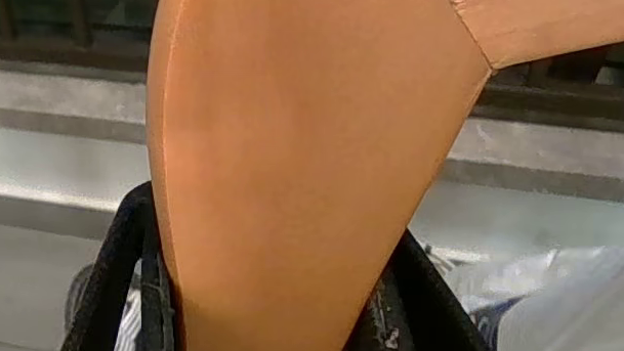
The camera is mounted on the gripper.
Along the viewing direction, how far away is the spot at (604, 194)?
Somewhere near 87.5 cm.
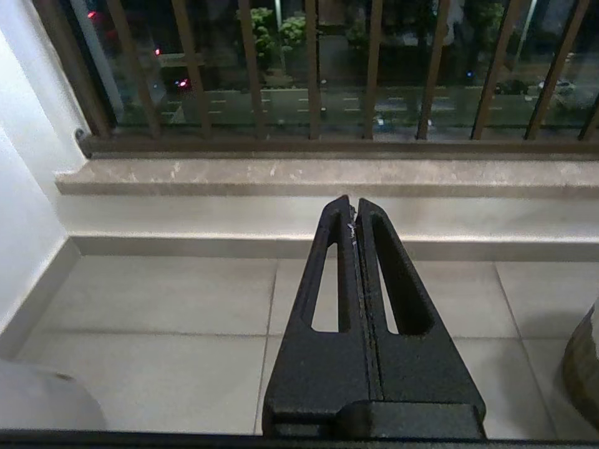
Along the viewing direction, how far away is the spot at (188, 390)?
Somewhere near 85.7 cm.
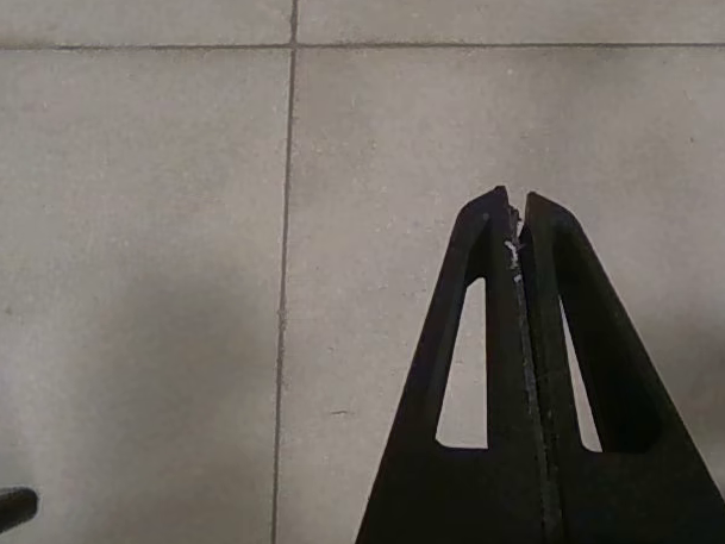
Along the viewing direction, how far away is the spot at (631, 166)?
Somewhere near 60.8 cm.
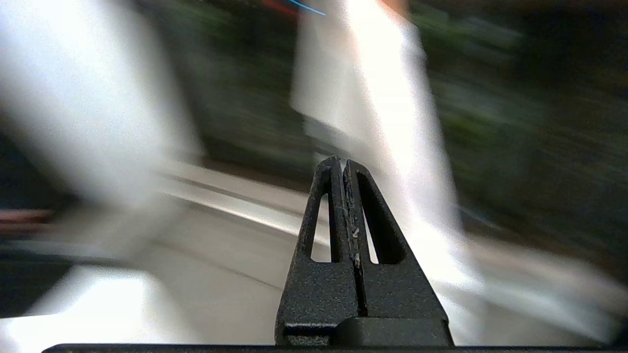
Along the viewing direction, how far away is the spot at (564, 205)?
Somewhere near 93.6 cm.
